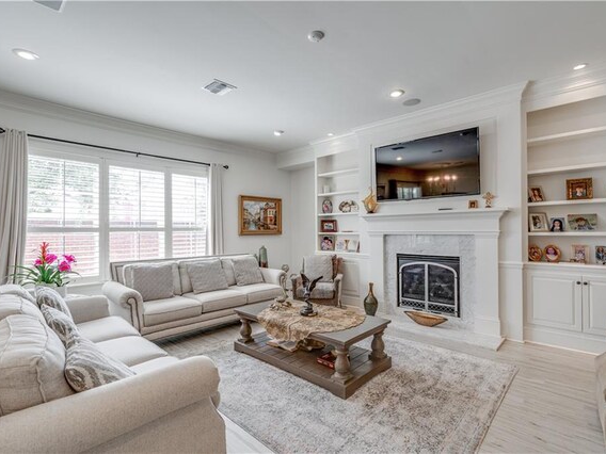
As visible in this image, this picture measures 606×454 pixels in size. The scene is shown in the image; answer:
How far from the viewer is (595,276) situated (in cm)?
298

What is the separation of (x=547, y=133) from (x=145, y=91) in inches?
177

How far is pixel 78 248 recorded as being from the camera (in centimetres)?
401

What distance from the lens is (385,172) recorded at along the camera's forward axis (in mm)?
4386

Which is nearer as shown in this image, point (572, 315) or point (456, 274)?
point (572, 315)

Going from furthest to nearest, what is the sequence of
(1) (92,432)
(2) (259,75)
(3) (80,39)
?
(2) (259,75), (3) (80,39), (1) (92,432)

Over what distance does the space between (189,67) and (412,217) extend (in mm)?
3098

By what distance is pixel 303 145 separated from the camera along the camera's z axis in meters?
5.65

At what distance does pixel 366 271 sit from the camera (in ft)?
15.9

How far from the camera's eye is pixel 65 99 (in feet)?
12.1

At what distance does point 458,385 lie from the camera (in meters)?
2.45

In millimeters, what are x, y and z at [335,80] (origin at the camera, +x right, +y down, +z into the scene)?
(338, -1502, 3175)

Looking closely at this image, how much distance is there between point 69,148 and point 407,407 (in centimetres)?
460

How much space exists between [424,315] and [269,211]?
134 inches

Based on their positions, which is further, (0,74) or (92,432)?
(0,74)

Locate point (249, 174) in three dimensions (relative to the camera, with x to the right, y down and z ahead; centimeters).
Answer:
(-99, -98, 579)

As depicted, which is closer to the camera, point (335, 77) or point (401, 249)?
point (335, 77)

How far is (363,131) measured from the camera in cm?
467

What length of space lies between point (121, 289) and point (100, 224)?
1.33m

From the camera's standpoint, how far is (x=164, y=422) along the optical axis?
1285mm

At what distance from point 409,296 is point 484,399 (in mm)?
2037

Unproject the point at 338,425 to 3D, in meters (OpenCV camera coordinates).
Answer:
(0.23, 1.28, 2.00)

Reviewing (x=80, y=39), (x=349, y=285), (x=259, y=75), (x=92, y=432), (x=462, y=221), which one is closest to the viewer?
(x=92, y=432)
